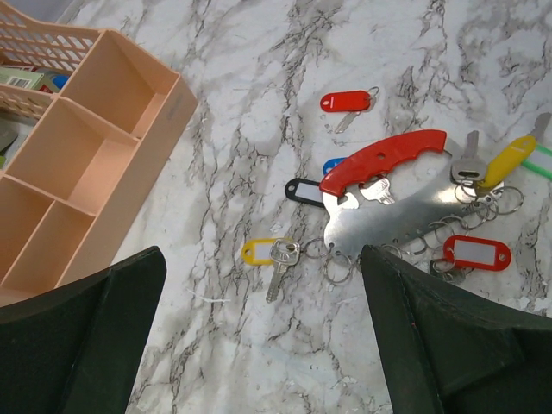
Prompt: If a push sent the yellow key at (x=520, y=148) sliding toward the silver key blade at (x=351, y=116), which direction would it head from the camera's viewpoint, right or left? Format: JSON
Response: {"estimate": "left"}

Prompt: If someone at the camera is told to take the rightmost of the two, which do they pick, the yellow key at (x=520, y=148) or the silver key blade? Format: JSON
Response: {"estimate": "the yellow key"}

Prompt: If this photo were flipped upside down, would the red key at (x=462, y=250) appear above the yellow key at (x=520, y=148)? Format: JSON
Response: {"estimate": "yes"}

